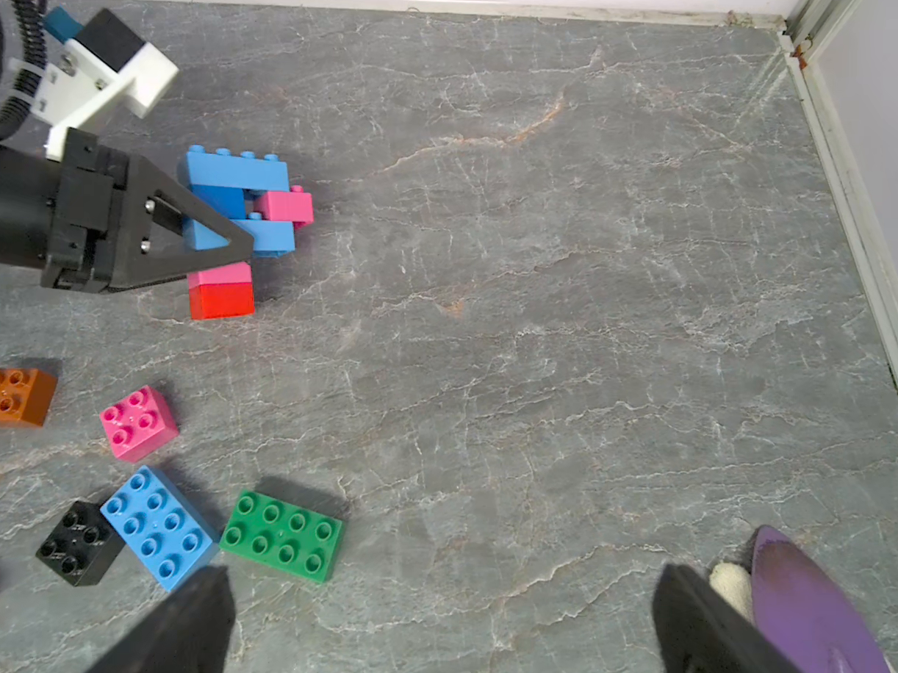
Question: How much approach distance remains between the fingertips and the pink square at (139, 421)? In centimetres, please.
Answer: About 18.1 centimetres along the axis.

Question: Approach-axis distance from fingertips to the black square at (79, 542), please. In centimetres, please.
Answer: The black square at (79, 542): 13.4 centimetres.

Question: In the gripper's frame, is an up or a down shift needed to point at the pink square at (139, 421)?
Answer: In the gripper's own frame, pointing straight at the pink square at (139, 421) requires the gripper to move down.

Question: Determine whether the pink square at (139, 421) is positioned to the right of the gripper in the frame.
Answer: no

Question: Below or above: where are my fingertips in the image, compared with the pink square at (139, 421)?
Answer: The fingertips appear below the pink square at (139, 421) in the image.

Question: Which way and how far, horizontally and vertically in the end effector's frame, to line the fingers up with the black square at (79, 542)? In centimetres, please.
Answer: Move 20.7 centimetres to the left and 14.5 centimetres down.

